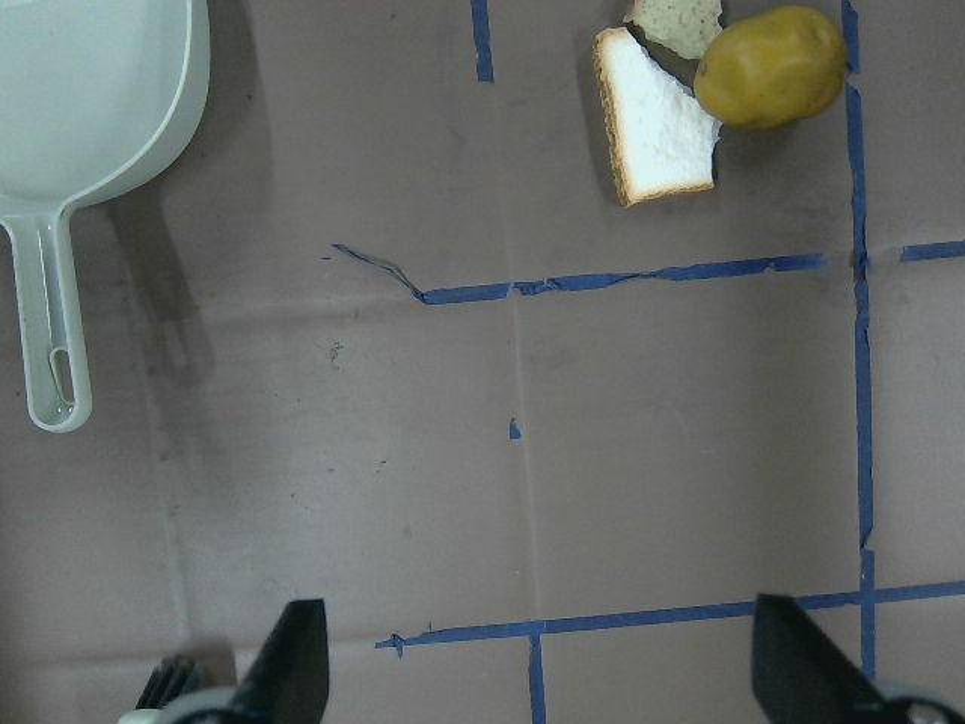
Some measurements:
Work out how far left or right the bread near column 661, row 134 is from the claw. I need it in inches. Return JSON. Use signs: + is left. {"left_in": -3.8}
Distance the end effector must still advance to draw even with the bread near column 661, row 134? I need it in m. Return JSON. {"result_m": 0.302}
